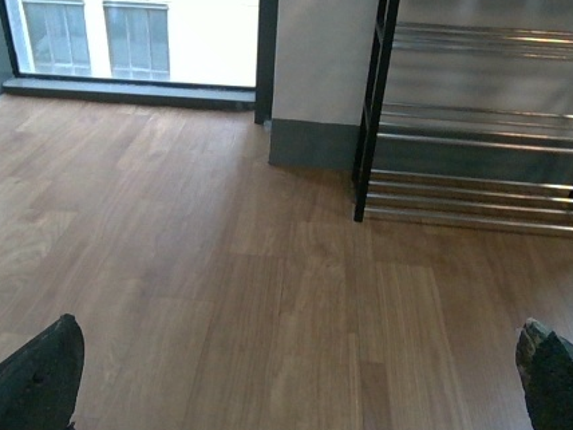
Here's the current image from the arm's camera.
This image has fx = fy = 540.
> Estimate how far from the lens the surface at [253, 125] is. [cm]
149.2 centimetres
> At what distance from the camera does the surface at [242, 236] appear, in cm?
102.2 centimetres
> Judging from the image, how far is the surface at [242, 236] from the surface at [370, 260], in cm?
24.1 centimetres
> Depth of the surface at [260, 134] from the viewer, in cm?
143.9 centimetres
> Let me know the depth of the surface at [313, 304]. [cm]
86.7 centimetres
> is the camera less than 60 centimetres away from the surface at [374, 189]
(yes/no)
no
